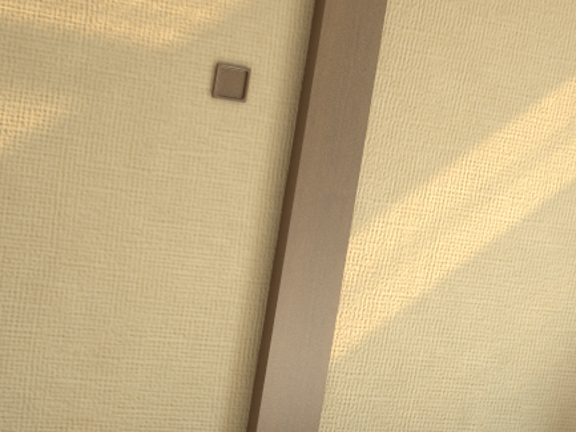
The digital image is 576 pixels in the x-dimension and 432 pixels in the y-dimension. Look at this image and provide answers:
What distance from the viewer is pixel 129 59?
3223 millimetres

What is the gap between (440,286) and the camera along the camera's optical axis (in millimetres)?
3631

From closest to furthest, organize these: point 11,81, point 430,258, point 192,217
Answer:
point 11,81, point 192,217, point 430,258

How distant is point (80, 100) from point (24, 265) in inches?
18.1

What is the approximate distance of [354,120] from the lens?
338 centimetres

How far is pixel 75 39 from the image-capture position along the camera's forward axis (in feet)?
10.4

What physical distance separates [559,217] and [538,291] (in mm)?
248

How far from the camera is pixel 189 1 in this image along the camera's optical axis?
326 cm

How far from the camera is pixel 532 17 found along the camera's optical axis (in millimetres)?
3614

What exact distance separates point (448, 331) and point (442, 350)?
61mm

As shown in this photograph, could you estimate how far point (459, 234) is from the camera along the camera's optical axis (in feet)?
11.9

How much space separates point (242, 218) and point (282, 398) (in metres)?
0.52

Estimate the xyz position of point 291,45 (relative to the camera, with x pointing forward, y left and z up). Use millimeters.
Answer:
(3371, -12, 489)

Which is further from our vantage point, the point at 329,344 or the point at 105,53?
the point at 329,344

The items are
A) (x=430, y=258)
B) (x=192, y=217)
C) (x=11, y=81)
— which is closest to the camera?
(x=11, y=81)

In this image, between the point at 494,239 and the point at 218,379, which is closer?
the point at 218,379

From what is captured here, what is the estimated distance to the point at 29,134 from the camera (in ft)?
10.4

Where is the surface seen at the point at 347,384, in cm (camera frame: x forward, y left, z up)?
(357, -18, -50)

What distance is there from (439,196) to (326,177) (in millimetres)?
414

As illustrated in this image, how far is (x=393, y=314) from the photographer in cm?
359

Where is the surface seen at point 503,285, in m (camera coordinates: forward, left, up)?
(3.70, -0.68, -0.22)

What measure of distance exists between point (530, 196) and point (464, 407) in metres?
0.69

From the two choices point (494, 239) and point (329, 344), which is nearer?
point (329, 344)
